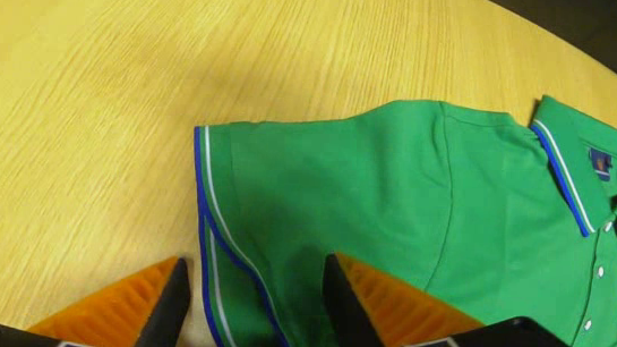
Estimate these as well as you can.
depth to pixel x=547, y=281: 17.8 centimetres
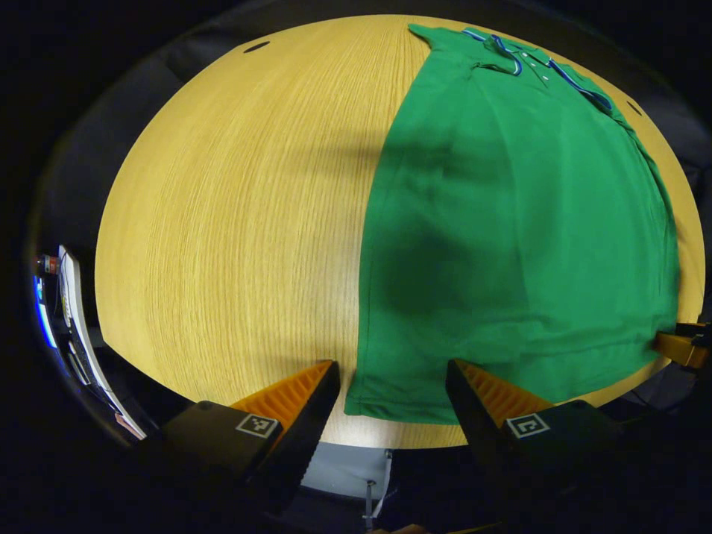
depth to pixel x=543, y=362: 12.1 centimetres
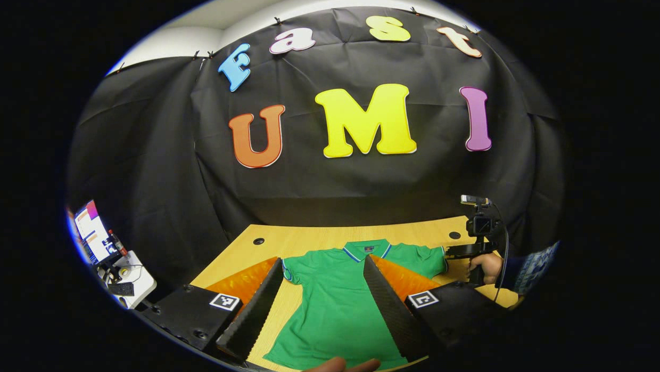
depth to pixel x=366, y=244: 56.8 centimetres
